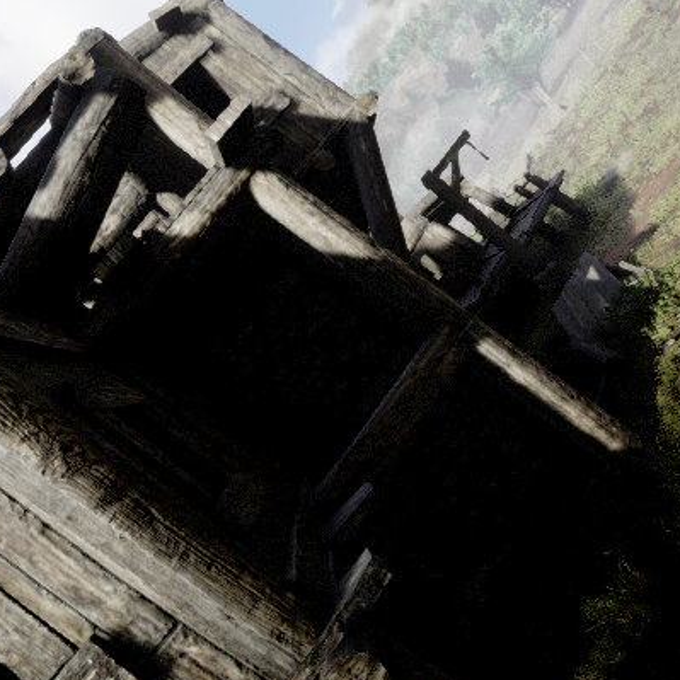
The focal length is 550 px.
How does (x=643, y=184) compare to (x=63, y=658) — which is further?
(x=643, y=184)

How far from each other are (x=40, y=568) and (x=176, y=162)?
20.0ft

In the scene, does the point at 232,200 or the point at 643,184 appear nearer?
the point at 232,200

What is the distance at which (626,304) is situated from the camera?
8.61 metres

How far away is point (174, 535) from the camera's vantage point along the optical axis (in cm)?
274

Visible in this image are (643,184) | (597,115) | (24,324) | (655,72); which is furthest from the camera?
(597,115)

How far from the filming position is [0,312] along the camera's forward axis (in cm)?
407

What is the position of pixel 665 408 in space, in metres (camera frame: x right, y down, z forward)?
(3.81, 0.80, 6.00)

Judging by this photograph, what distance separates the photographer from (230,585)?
270 centimetres

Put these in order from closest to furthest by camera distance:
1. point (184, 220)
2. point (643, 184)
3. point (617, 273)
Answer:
point (184, 220) < point (617, 273) < point (643, 184)

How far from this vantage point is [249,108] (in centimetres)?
506

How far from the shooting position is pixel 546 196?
1665 cm

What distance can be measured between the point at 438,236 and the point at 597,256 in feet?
20.0

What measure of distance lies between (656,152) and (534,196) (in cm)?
386

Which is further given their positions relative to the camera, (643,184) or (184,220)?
(643,184)

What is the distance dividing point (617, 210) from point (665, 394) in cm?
988

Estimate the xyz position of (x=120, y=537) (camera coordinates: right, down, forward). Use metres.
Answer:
(-1.05, 0.97, 2.69)

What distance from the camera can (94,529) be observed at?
2.72 meters

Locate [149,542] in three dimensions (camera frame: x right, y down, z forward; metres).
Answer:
(-0.92, 1.00, 2.71)

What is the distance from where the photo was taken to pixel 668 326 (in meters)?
7.76

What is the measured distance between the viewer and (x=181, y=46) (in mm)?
8155

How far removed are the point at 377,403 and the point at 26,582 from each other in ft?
17.0

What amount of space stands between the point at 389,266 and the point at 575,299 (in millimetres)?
6684
